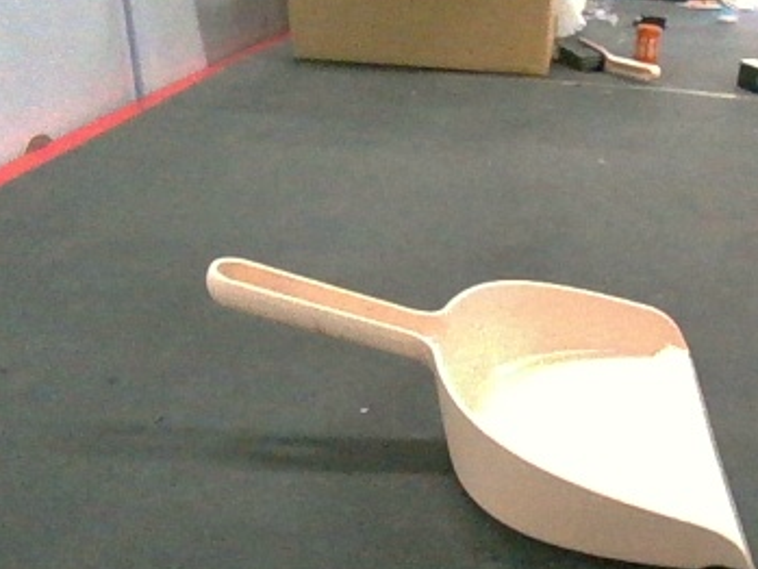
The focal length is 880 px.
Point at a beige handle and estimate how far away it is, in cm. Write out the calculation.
Position in the image: (253, 287)
Edges: (206, 275), (430, 338)
Span in pixels = √((430 − 206)² + (338 − 275)²) = 233 px
Real span ≈ 12.0 cm
Depth = focal length × real span ÷ span in pixels = 880 × 12.0 ÷ 233 = 45.3 cm
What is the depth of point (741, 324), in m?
0.663
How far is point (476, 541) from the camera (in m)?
0.427
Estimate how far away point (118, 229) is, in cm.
82.8
